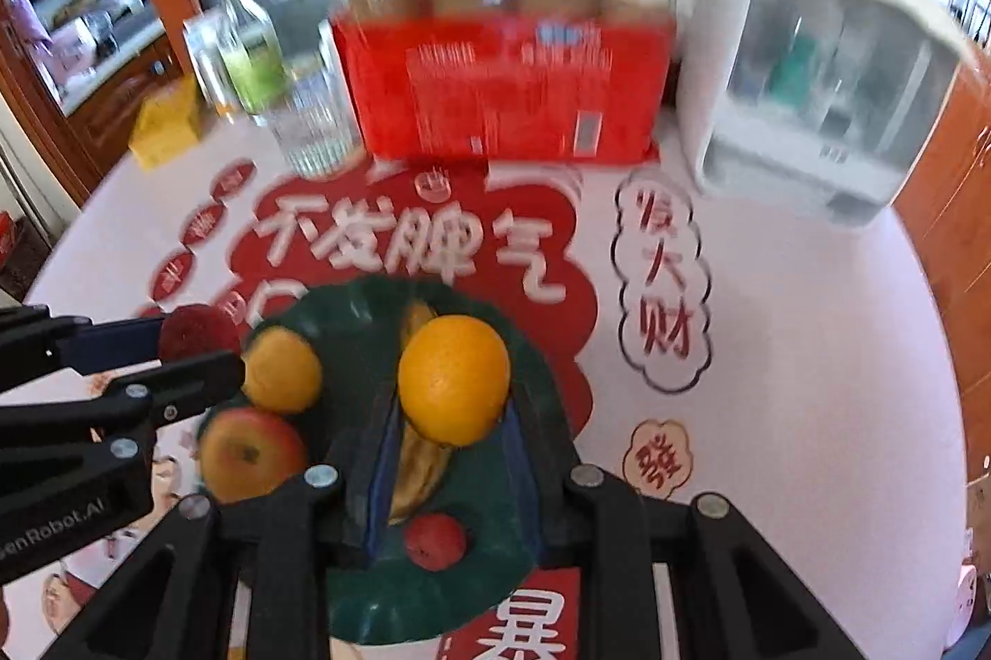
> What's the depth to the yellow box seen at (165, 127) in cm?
44.9
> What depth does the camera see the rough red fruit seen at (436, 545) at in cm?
19.0
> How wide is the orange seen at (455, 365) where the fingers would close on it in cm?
3.0
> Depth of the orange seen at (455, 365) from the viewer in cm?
10.8
